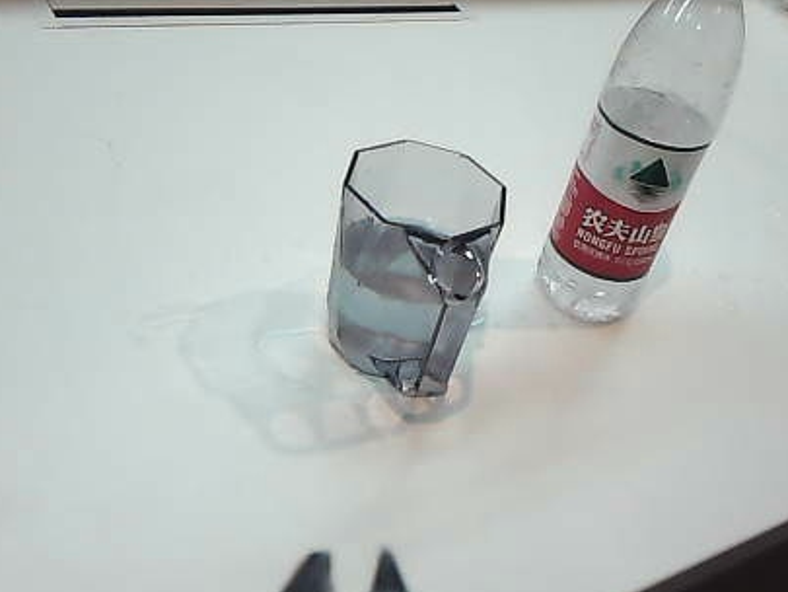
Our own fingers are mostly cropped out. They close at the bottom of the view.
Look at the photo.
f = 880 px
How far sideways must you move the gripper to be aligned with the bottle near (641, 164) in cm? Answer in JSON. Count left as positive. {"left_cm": -11.2}
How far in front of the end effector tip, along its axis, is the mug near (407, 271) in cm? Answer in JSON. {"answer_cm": 28.0}
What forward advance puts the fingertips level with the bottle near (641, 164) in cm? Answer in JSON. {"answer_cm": 35.9}
